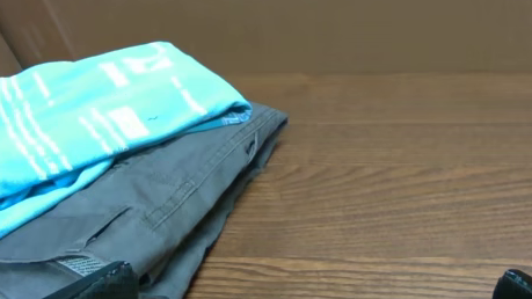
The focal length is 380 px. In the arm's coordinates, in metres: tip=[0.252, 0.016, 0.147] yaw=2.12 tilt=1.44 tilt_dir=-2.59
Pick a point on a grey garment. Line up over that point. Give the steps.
Grey garment: pixel (144, 219)
Where the gripper would land: below the image
Offset right in the image ≈ -0.114 m
Offset up in the image ≈ 0.117 m
Image right, in the arm's axes = (cos(yaw), sin(yaw)) = (cos(2.12), sin(2.12)) = (-0.522, 0.853)
Image up, in the arm's axes = (-sin(yaw), cos(yaw)) = (-0.853, -0.522)
Move = offset right · image right + offset up · image up = -0.114 · (-0.522, 0.853) + 0.117 · (-0.853, -0.522) = (-0.040, -0.158) m
Goal = tip + move = (0.252, 0.016) + (-0.040, -0.158) = (0.212, -0.142) m
Length of the move = √((-0.040)² + (-0.158)²) = 0.163 m
Lined up before moving (within 0.02 m)? 0.163 ≥ 0.02, so no
